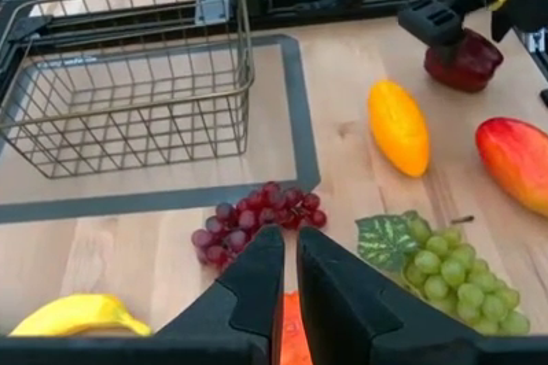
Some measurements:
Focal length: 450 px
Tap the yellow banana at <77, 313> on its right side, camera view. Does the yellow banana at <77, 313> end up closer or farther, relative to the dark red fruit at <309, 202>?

farther

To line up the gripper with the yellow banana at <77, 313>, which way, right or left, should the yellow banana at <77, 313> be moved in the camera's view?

right

